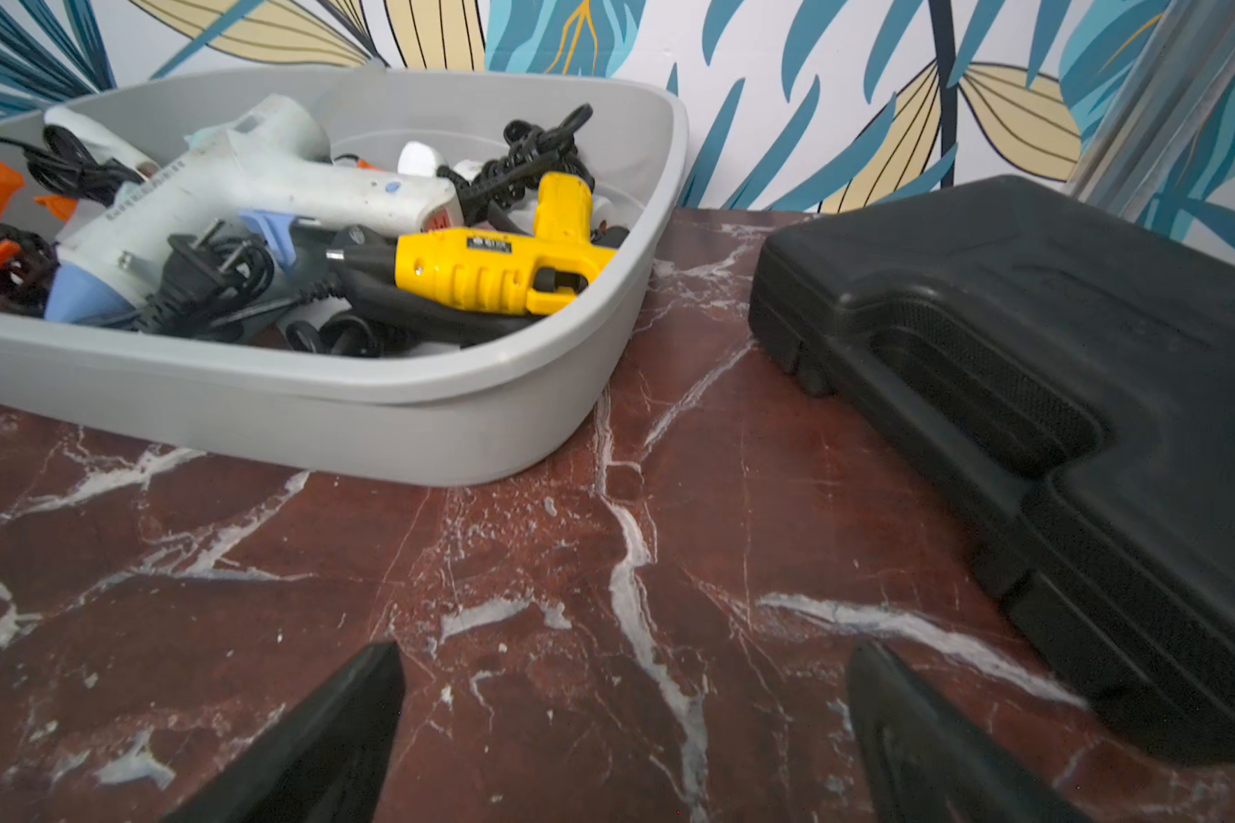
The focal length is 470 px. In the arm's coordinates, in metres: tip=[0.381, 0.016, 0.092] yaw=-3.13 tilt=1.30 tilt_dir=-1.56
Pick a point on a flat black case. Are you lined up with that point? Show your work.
Flat black case: at (1051, 391)
Going straight down, the gripper lands at: (625, 772)
Gap right in the picture ≈ 0.159 m
Gap up in the picture ≈ 0.095 m
Picture right, in the arm's axes = (cos(yaw), sin(yaw)) = (cos(-3.13), sin(-3.13)) = (-1.000, -0.012)
Picture up, in the arm's axes = (-sin(yaw), cos(yaw)) = (0.012, -1.000)
Move = gap right × picture right + gap up × picture up = 0.159 × (-1.000, -0.012) + 0.095 × (0.012, -1.000) = (-0.158, -0.097) m
Target = tip + move = (0.381, 0.016) + (-0.158, -0.097) = (0.223, -0.081) m
Length of the move = √((-0.158)² + (-0.097)²) = 0.185 m
Lined up (within 0.02 m)? 0.185 ≥ 0.02, so no
